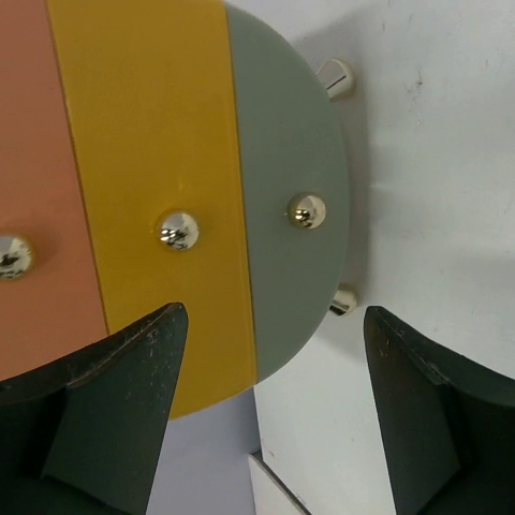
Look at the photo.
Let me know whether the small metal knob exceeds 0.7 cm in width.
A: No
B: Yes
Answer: B
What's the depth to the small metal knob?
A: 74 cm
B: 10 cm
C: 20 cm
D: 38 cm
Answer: C
